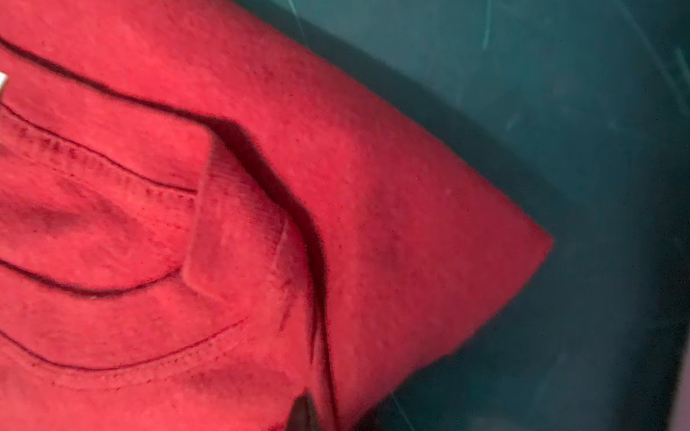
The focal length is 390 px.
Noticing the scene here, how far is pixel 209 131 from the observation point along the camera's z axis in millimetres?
89

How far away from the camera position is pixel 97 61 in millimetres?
94

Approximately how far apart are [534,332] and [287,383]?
5.9 centimetres

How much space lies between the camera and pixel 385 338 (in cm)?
8.8

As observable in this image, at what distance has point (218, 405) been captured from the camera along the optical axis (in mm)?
98

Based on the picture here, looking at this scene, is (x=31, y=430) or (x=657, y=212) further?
(x=31, y=430)

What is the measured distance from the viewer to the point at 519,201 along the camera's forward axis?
0.295 ft

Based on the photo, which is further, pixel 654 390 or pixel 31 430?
pixel 31 430

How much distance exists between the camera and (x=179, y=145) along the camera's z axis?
9.1 cm

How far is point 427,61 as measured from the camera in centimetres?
8.9

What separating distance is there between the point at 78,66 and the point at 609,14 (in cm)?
12.2

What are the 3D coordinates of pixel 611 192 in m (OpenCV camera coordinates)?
(0.055, -0.004, 0.086)

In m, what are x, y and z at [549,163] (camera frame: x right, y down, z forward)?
(0.043, -0.010, 0.087)

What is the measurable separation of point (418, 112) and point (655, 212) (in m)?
0.05

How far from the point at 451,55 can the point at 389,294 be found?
0.05 meters

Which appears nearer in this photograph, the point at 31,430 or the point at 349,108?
the point at 349,108

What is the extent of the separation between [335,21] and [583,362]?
0.09 meters

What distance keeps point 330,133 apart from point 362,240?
0.02 meters

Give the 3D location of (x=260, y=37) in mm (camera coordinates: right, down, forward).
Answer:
(-20, -38, 88)

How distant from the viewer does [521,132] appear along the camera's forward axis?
8.7 cm

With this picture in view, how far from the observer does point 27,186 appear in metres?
0.10
